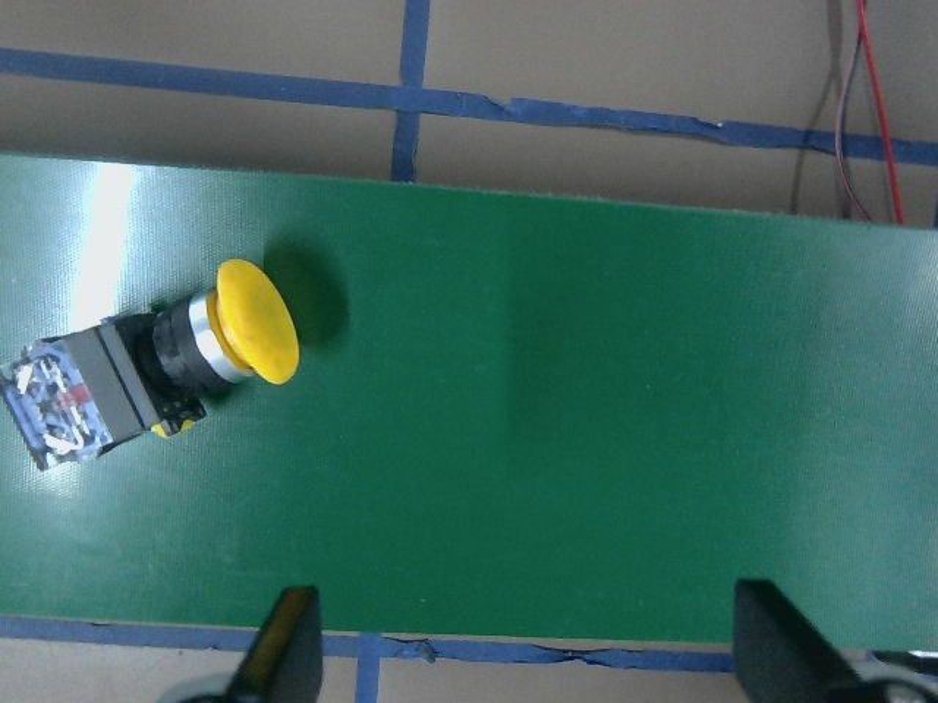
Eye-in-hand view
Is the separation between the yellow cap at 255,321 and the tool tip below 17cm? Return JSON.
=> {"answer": true}
